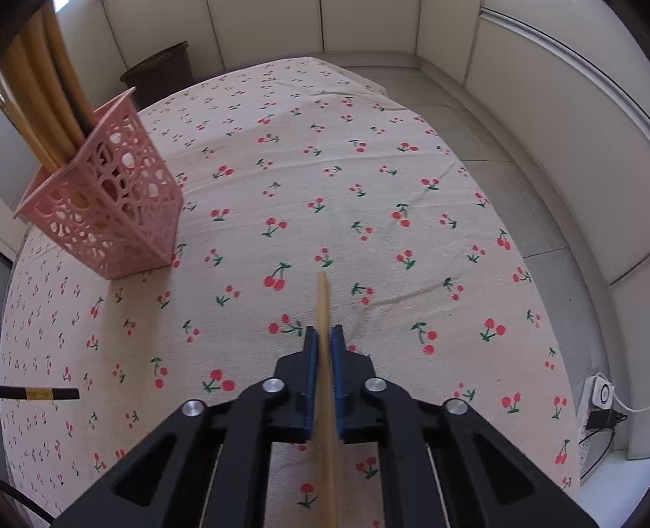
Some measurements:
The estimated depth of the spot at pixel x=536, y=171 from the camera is 0.480m.
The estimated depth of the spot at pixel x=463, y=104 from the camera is 0.708m.
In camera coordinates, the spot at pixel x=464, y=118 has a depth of 0.678m.
